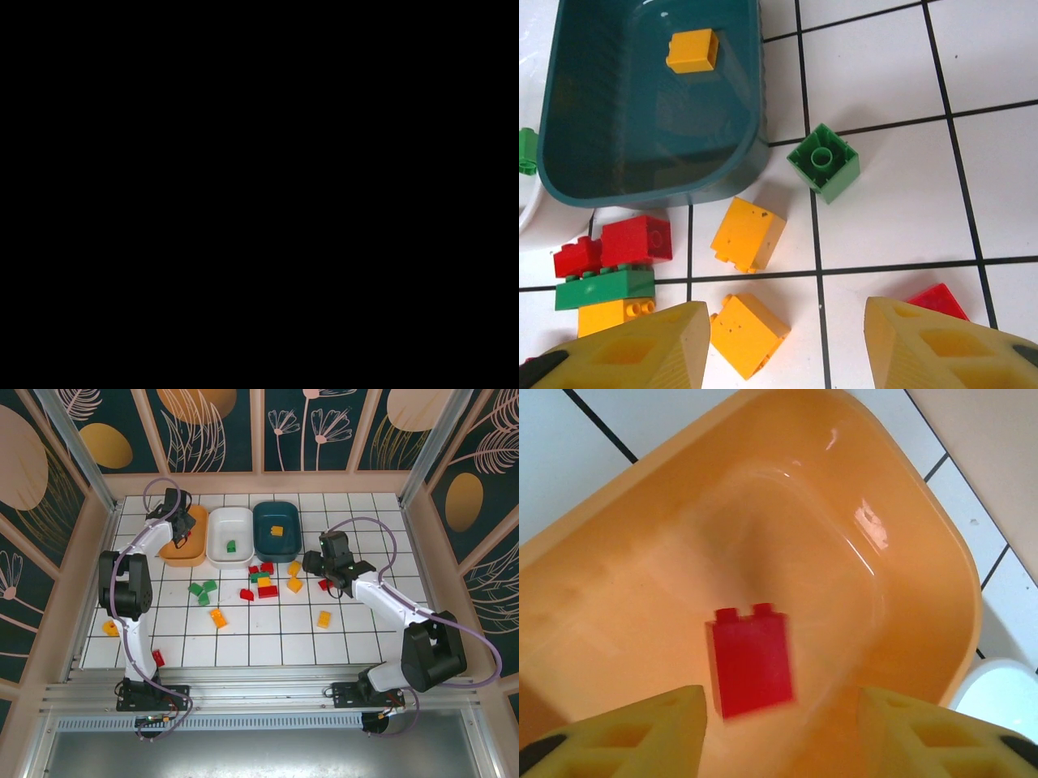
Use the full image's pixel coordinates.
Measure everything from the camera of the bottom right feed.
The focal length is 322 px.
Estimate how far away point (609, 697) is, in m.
0.152
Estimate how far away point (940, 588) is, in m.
0.177
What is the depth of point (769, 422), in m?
0.145
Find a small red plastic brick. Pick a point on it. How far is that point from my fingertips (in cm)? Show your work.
Where the fingertips would meet: pixel (781, 702), depth ≈ 9.4 cm
Small red plastic brick: pixel (751, 660), depth ≈ 16.4 cm
Ahead = object depth - fingertip depth = 16.4 - 9.4 = 7.0 cm
Right of the fingertips ≈ -1.4 cm
Down from the fingertips ≈ 0.4 cm
Total distance = sqrt(ahead^2 + right^2 + down^2) = sqrt(7.0^2 + (-1.4)^2 + 0.4^2) = 7.1 cm
